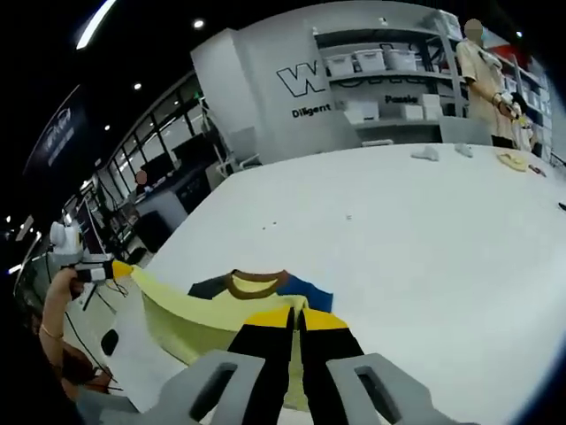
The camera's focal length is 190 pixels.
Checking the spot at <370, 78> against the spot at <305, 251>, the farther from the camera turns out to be the spot at <370, 78>.
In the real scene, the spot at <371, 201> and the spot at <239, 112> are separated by 231.8 cm, point to point.
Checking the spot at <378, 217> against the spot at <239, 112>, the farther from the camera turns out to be the spot at <239, 112>.
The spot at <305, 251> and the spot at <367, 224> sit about 15.5 cm from each other.
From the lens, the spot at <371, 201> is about 47.3 cm away.
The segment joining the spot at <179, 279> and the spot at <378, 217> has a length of 54.8 cm.
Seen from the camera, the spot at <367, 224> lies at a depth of 40.7 cm.
